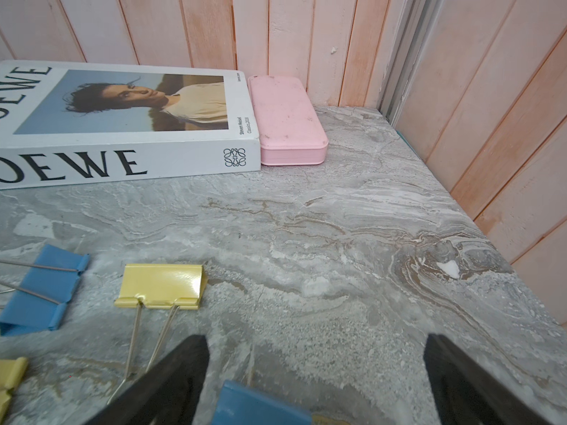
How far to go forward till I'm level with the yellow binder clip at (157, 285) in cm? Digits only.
6.3
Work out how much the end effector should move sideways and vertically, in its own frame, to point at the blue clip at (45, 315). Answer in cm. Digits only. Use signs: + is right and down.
(-17.0, 3.3)
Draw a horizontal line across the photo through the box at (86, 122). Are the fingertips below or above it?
below
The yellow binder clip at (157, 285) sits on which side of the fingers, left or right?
left
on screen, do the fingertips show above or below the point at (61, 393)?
above
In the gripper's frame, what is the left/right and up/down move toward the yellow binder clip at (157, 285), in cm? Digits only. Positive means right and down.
(-11.3, 3.0)
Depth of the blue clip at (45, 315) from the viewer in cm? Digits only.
14.8
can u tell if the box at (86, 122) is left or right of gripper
left
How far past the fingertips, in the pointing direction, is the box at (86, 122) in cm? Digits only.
17.7
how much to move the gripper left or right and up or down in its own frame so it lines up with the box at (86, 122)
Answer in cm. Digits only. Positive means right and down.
(-22.5, -5.6)
